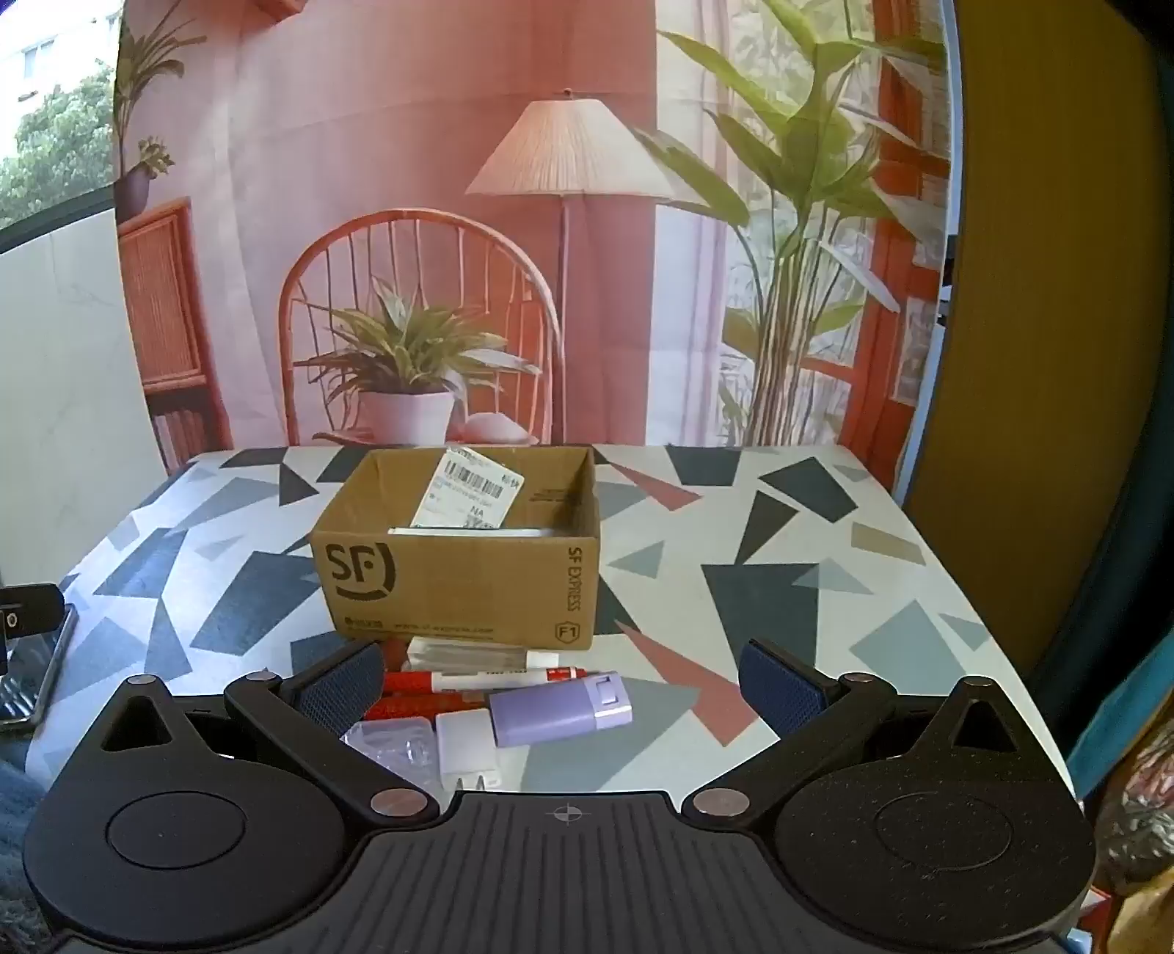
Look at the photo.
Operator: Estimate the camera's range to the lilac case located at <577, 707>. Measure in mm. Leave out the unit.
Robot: 336
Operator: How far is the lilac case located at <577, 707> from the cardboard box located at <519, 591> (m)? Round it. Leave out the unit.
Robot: 0.09
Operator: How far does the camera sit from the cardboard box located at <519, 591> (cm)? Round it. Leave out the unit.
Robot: 37
